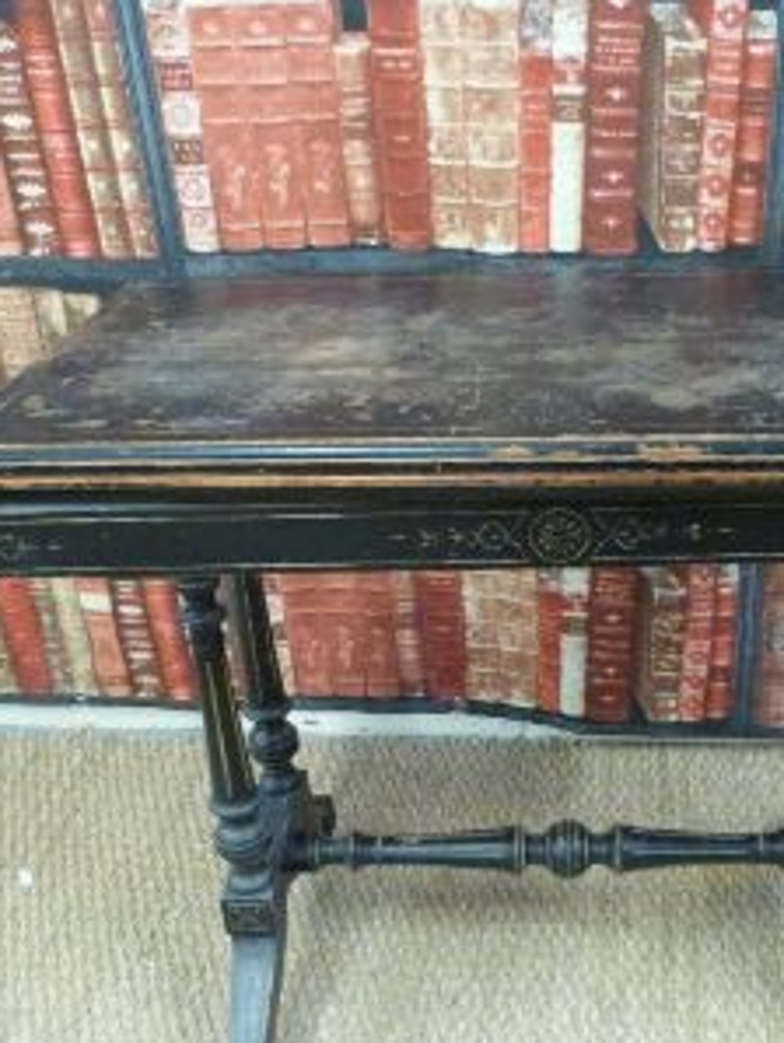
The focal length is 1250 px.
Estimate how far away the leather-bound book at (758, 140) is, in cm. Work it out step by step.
Edge pixels: (765, 7), (746, 246)
Physical size ≈ 26.3 cm
Apparent size = √((765 - 746)² + (246 - 7)²) = 240 px
Depth = focal length × physical size / apparent size = 1250 × 26.3 / 240 = 137.0 cm
